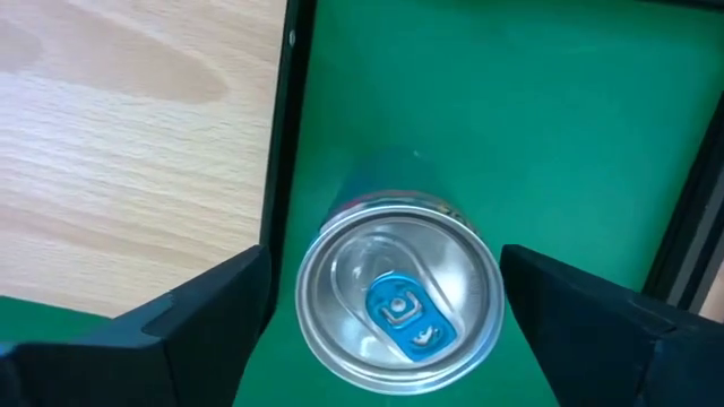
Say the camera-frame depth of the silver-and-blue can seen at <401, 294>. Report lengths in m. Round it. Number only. 0.09
